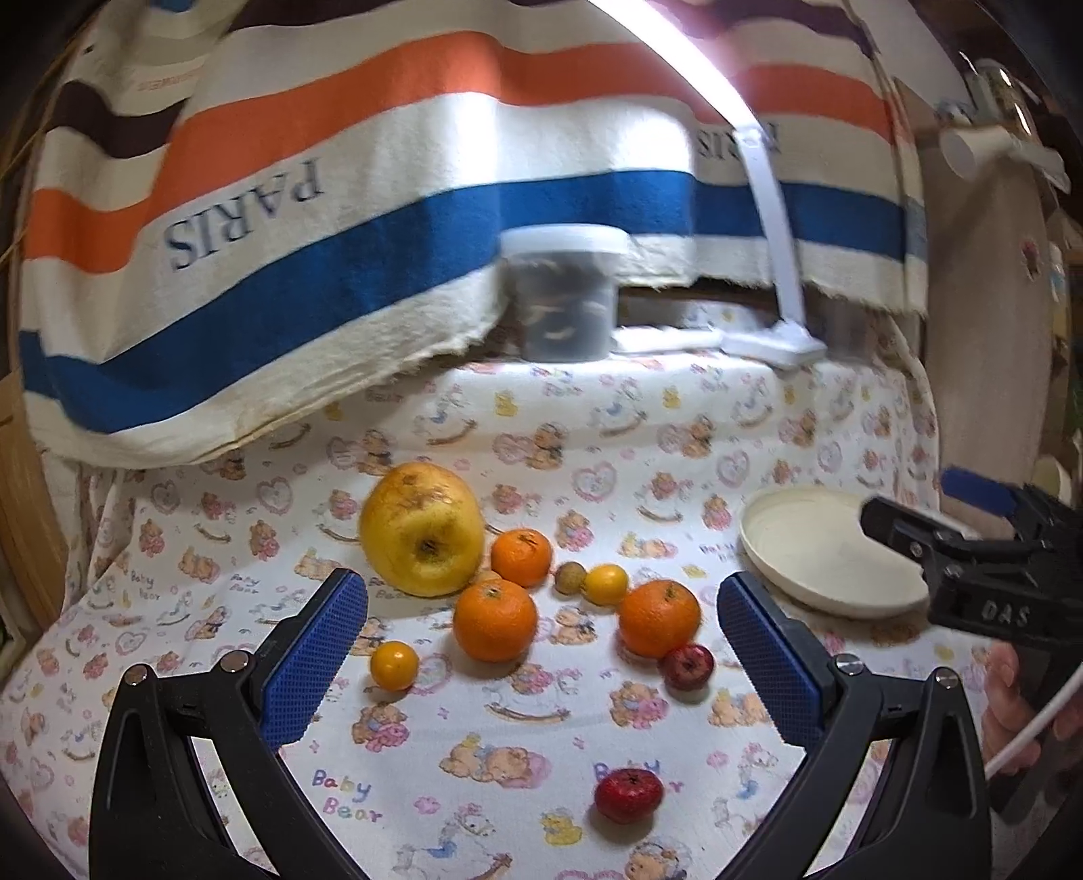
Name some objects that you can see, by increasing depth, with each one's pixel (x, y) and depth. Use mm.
1. small red fruit: [629, 795], 116 mm
2. small red fruit: [686, 667], 186 mm
3. small yellow fruit: [394, 665], 187 mm
4. orange fruit: [658, 617], 204 mm
5. orange fruit: [493, 621], 207 mm
6. large yellow fruit: [422, 527], 241 mm
7. small yellow fruit: [606, 584], 255 mm
8. small yellow fruit: [570, 577], 268 mm
9. orange fruit: [523, 557], 273 mm
10. clear plastic container: [564, 280], 293 mm
11. white plate: [810, 542], 297 mm

